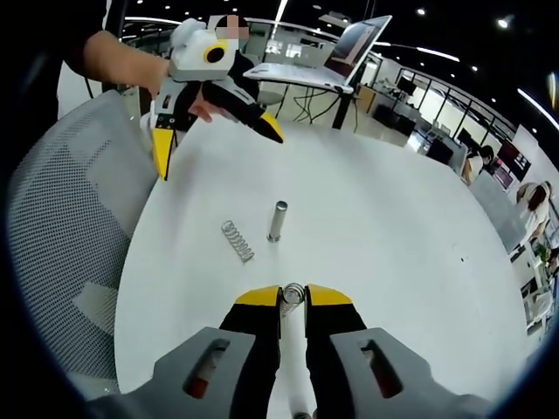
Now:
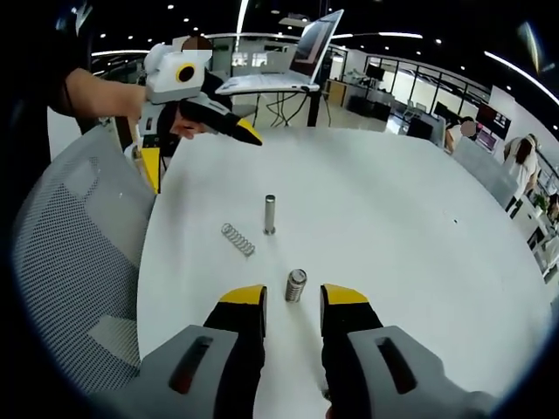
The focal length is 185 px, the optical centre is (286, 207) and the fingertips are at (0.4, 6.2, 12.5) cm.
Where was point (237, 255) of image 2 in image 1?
[234, 258]
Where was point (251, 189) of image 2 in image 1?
[262, 187]
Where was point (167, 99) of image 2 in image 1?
[190, 78]
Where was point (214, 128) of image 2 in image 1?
[235, 116]
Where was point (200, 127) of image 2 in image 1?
[220, 111]
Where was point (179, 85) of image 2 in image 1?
[205, 66]
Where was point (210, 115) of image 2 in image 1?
[234, 102]
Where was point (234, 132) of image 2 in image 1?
[256, 124]
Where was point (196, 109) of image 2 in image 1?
[220, 93]
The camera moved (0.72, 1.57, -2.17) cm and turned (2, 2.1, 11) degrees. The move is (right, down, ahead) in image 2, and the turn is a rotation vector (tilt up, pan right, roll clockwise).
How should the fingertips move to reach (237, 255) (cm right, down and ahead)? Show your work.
In image 1: (234, 258)
Lens distortion: small
With the camera's turn undone = (234, 258) rotated by (-2, -2.1, -11) degrees = (238, 275)
Shift in y = 275 - 255 = 20 px
Pixels from centre = 275 - 207 = 68 px
Depth = (focal length × move down - pixels from centre × move ahead) / shift = (185 × 1.57 - 68 × (-2.17)) / 20 = (290.45 - (-147.56)) / 20 = 438.01 / 20 = 21.9 cm
Right of the camera ≈ -6.0 cm
Down from the camera ≈ 6.0 cm
From the fingertips = (right, down, depth) - fingertips = (-6.0, 6.0, 21.9) - (0.4, 6.2, 12.5) = (-6.4, -0.2, 9.4) cm
Between the fingers? no
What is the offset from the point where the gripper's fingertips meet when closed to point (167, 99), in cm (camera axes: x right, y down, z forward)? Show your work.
In image 1: (190, 78)
Lens distortion: too large to triangulate
Depth by eye ≈ 15.7 cm
Right of the camera ≈ -14.1 cm
Down from the camera ≈ -12.7 cm
From the fingertips = (right, down, depth) - fingertips = (-14.1, -12.7, 15.7) - (0.4, 6.2, 12.5) = (-14.5, -18.9, 3.2) cm
Between the fingers? no
